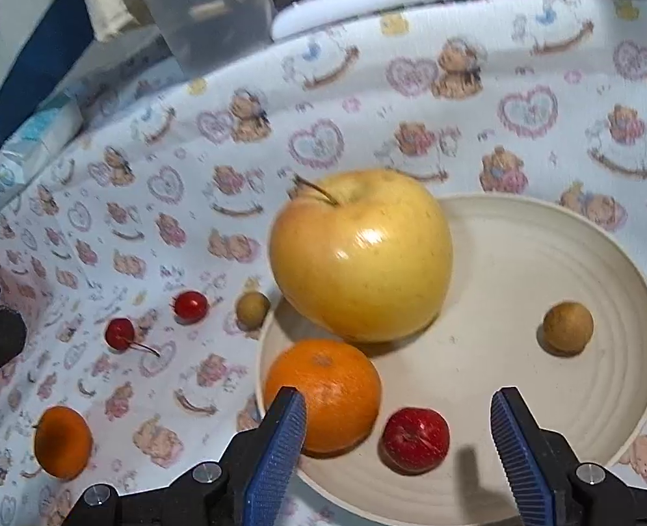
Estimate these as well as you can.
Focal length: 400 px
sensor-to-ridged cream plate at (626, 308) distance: 0.149 m
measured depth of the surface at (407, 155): 0.239 m
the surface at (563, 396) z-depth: 0.143 m
